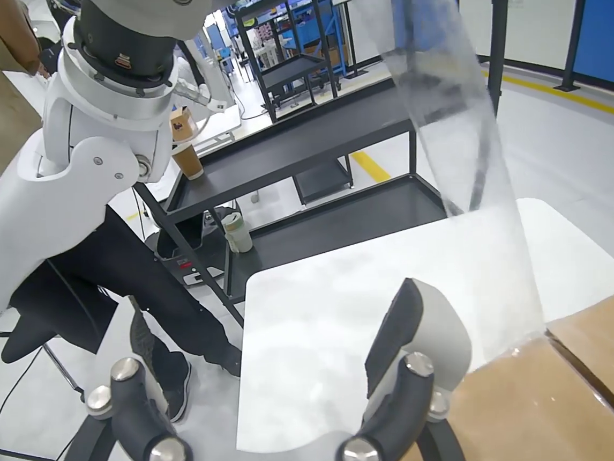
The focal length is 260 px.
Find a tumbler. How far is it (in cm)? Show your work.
Pixel: (238, 233)
Edge pixels: (230, 213), (243, 252)
Apparent size = √((243 − 230)² + (252 − 213)²) = 41 px
Physical size ≈ 13.8 cm
Depth = focal length × physical size / apparent size = 260 × 13.8 / 41 = 87.5 cm
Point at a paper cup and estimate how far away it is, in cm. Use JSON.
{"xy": [187, 158], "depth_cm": 66.8}
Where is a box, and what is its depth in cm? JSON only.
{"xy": [530, 415], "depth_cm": 14.4}
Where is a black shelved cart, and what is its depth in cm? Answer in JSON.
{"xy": [305, 147], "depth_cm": 59.6}
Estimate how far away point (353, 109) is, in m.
0.668
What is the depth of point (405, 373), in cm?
7.4
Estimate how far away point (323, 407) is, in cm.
34.2
